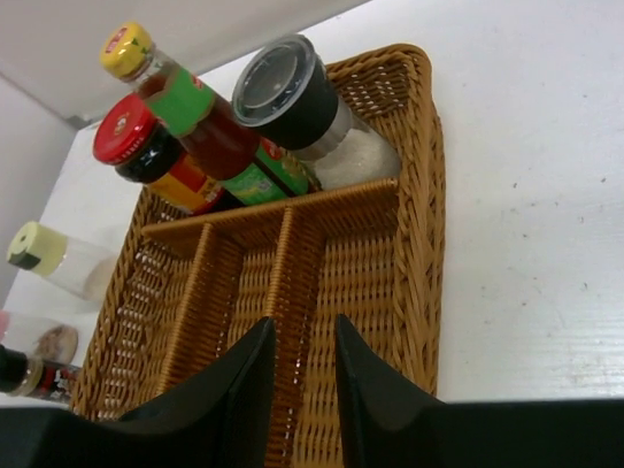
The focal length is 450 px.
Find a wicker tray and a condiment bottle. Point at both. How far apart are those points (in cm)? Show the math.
Wicker tray: pixel (354, 251), depth ≈ 35.1 cm
Condiment bottle: pixel (252, 168), depth ≈ 32.9 cm
Offset in the image plane ≈ 9.7 cm
Depth offset = 35.1 − 32.9 = 2.2 cm
Total distance = √(offset in the image plane² + depth offset²) = √(9.7² + 2.2²) = 9.9 cm
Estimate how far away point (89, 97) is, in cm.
75.8
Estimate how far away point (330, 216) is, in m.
0.34
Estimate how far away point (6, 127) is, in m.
0.74
